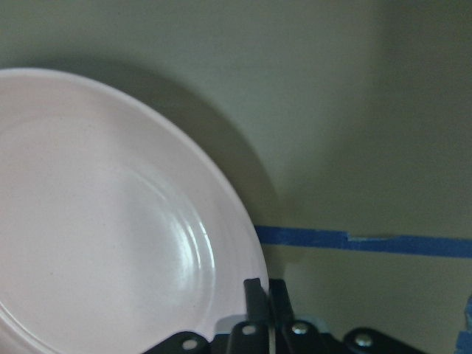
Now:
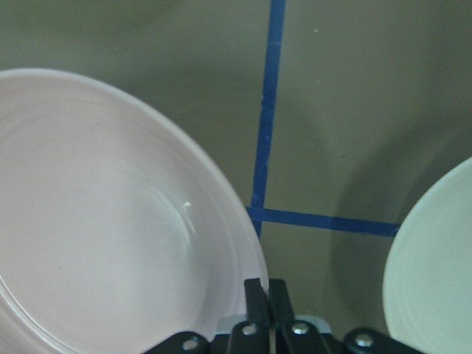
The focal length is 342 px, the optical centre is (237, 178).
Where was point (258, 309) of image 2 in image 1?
on the gripper
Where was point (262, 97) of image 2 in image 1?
out of view
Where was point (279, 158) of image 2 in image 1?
out of view
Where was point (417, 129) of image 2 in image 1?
out of view
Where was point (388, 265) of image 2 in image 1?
out of view
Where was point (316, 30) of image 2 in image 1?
out of view
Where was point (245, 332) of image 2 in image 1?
on the gripper
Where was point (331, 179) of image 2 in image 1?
out of view
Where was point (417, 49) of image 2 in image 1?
out of view
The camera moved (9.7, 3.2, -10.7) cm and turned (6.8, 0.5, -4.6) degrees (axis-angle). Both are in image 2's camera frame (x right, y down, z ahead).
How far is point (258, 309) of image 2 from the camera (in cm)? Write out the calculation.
Match in image 1: it moves with the camera, so can't triangulate
Depth ~ 13.0 cm
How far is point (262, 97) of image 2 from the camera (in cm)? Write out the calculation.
Match in image 1: out of view, so can't triangulate
Depth ~ 24.0 cm
